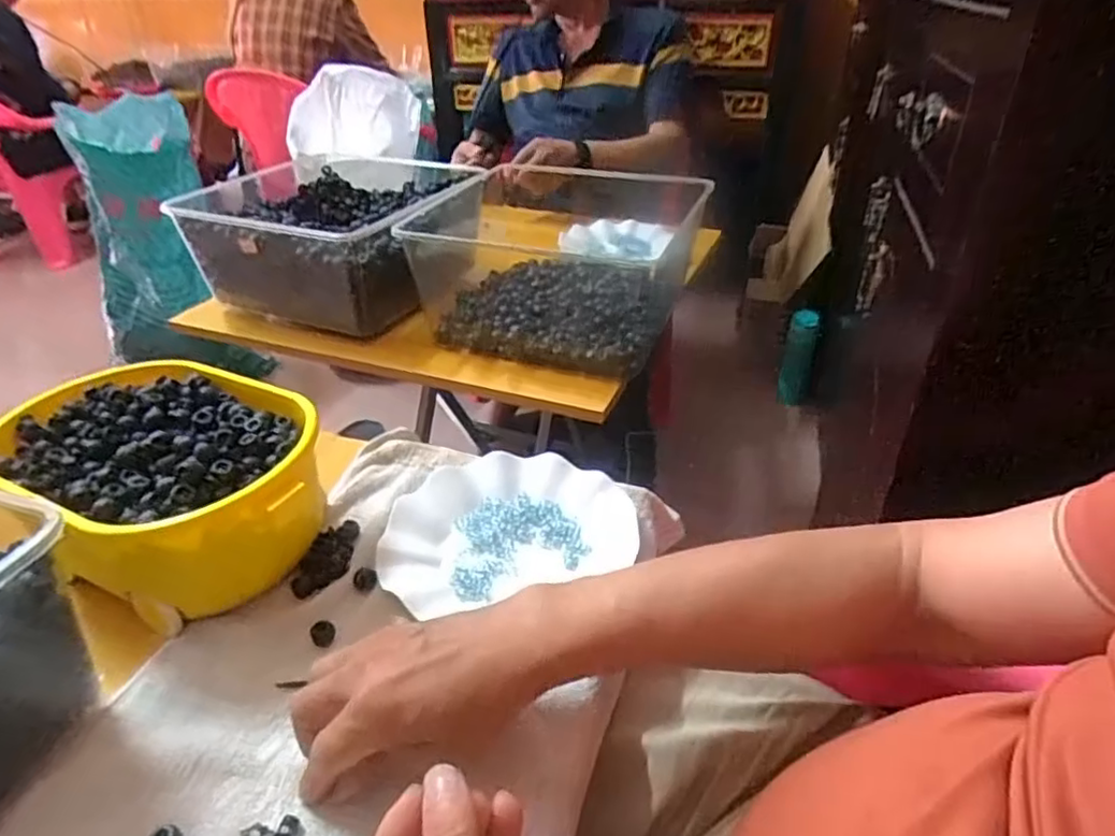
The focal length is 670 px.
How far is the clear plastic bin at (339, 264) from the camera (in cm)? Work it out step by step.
Endpoints: (162, 209), (479, 173)
Actual size: about 41.9 cm
Apparent size = sqrt((479 - 162)^2 + (209 - 173)^2) = 319 px
Depth = focal length * actual size / apparent size = 670 * 41.9 / 319 = 88.0 cm
